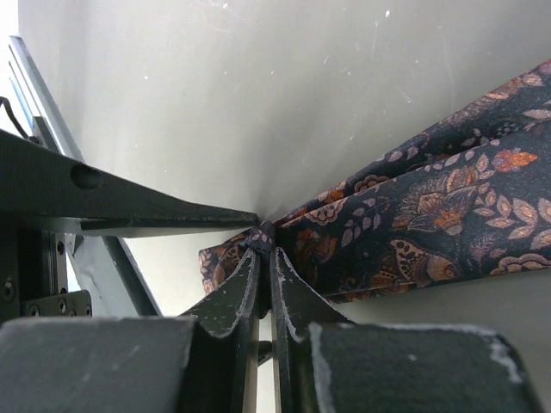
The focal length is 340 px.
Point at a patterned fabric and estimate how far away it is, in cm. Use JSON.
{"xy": [450, 208], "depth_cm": 9.2}
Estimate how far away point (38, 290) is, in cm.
13.6
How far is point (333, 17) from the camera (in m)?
0.12
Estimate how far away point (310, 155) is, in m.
0.13
